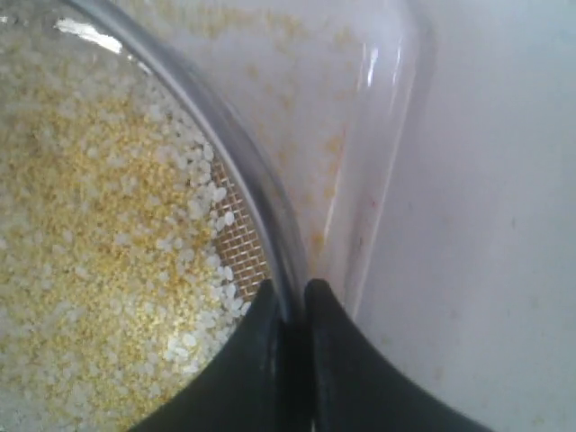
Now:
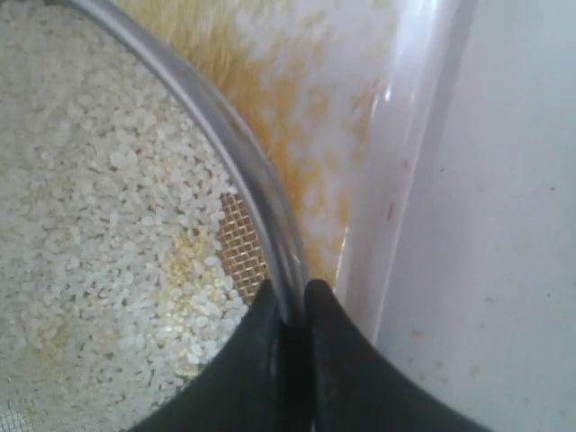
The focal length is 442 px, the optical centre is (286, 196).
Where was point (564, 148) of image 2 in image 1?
[528, 195]
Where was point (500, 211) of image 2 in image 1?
[467, 250]
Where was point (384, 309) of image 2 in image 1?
hidden
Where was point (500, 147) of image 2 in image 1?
[468, 191]
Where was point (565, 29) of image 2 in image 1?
[533, 83]
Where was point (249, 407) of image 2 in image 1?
on the gripper
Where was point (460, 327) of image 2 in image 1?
[427, 354]
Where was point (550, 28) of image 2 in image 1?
[518, 81]
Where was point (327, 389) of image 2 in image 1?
on the gripper
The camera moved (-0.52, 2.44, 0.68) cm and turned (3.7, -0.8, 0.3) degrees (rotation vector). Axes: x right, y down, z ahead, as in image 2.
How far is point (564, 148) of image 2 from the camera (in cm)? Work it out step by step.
In image 1: (528, 195)
Lens distortion: small
Without the rotation = (528, 195) rotated by (-3.7, 0.8, -0.3) degrees = (537, 222)
Shift in y = 222 - 148 = 74 px
Pixels from centre = 222 - 196 = 26 px
Depth = (focal length * move down - pixels from centre * move ahead) / shift = (442 * 2.44 - 26 * 0.68) / 74 = (1078.48 - 17.68) / 74 = 1060.8 / 74 = 14.3 cm
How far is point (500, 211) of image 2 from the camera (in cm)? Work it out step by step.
In image 1: (467, 250)
Lens distortion: small
Without the rotation = (467, 250) rotated by (-3.7, 0.8, -0.3) degrees = (476, 279)
Shift in y = 279 - 211 = 68 px
Pixels from centre = 279 - 196 = 83 px
Depth = (focal length * move down - pixels from centre * move ahead) / shift = (442 * 2.44 - 83 * 0.68) / 68 = (1078.48 - 56.44) / 68 = 1022.04 / 68 = 15.0 cm
